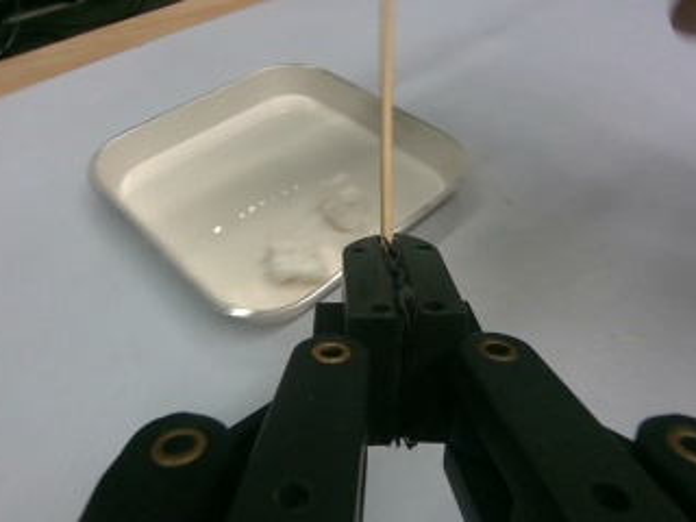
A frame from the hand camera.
Question: Find a white square tray. Give the pixel, then the depth in centimeters.
Answer: (164,125), 26.3 cm

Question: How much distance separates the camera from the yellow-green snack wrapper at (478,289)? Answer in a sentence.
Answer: I can't answer that: there isn't a yellow-green snack wrapper in the photo.

Question: Tell me which of the surface at (129,264) and the surface at (492,38) is more distant from the lens. Tell me briefly.
Answer: The surface at (492,38), I'd say.

Question: Give the depth of the surface at (479,55) relative to the camera. Tell me briefly.
Answer: Roughly 34.4 cm.

